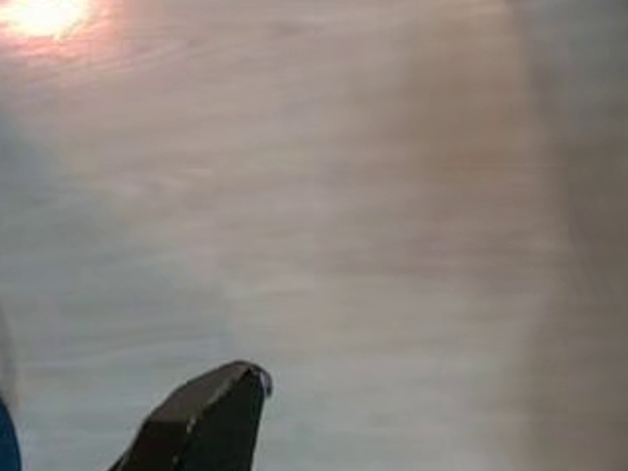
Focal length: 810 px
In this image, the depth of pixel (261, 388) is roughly 11.3 centimetres.
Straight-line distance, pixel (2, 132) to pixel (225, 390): 83.6 centimetres.
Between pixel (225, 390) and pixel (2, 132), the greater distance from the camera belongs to pixel (2, 132).
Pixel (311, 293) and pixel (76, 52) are 35.6 centimetres apart.
